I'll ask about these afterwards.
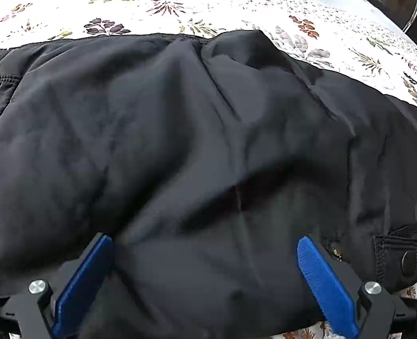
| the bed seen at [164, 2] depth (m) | 0.367 |
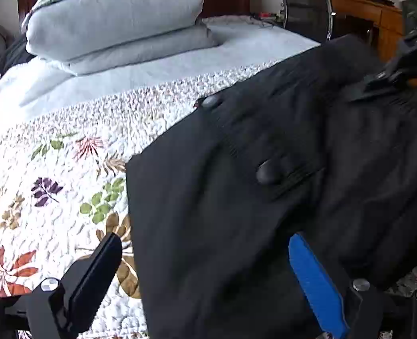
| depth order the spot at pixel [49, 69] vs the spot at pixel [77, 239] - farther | spot at pixel [49, 69] |
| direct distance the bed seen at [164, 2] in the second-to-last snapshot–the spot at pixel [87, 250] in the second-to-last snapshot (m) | 0.439 |
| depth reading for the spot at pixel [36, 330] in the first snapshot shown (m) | 0.043 |
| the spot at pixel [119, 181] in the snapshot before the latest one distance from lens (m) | 0.114 |
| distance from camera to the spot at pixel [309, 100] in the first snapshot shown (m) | 0.156 |
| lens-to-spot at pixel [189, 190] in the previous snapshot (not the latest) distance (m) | 0.119 |
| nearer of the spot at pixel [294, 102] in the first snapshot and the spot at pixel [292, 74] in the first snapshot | spot at pixel [294, 102] in the first snapshot |
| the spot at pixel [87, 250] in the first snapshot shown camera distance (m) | 0.088 |
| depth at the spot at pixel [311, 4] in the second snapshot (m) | 1.191 |
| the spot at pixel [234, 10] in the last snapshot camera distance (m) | 1.721 |
